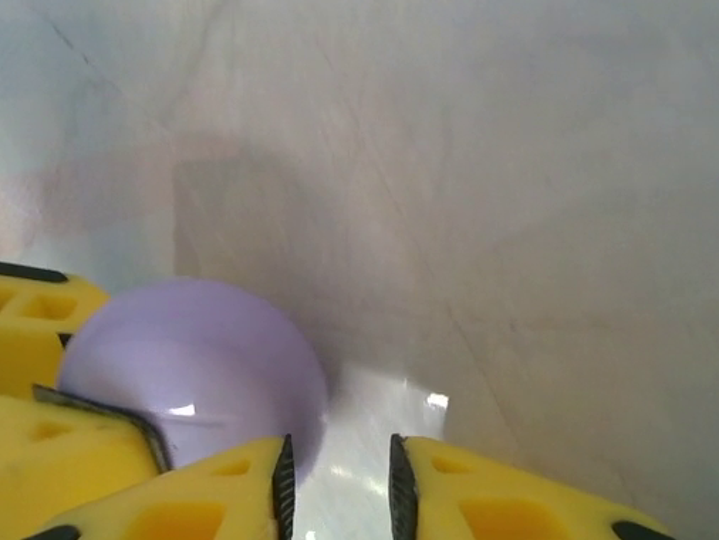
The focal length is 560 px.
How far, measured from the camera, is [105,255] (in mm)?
156

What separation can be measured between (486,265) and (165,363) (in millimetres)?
53

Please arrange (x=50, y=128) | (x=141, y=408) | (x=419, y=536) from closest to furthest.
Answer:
(x=419, y=536) → (x=141, y=408) → (x=50, y=128)

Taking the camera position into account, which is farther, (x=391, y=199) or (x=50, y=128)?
(x=50, y=128)

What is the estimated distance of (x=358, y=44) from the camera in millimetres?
82

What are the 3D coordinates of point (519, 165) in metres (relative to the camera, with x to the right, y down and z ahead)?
(0.021, -0.014, 0.073)

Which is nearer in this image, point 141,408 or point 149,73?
point 141,408

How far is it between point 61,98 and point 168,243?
0.052 metres

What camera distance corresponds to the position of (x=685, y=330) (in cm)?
6.7

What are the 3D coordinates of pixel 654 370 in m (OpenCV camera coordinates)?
(0.037, 0.012, 0.071)

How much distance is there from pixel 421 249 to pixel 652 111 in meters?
0.037

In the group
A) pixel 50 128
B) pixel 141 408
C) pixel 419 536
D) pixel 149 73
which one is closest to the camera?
pixel 419 536

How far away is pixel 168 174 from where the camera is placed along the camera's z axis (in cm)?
12.3

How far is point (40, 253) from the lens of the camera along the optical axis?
18.7 cm

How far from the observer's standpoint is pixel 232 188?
0.362 feet

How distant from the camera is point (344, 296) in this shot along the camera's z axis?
101 millimetres

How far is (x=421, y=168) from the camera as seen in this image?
0.269 ft

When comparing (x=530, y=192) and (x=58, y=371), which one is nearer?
(x=530, y=192)

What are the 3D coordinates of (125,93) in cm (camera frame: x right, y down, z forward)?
(-5.3, -4.0, 12.3)

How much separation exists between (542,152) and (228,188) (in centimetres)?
6.4

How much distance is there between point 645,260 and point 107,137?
0.399ft

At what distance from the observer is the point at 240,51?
9.7 centimetres

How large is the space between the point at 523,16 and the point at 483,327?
43mm
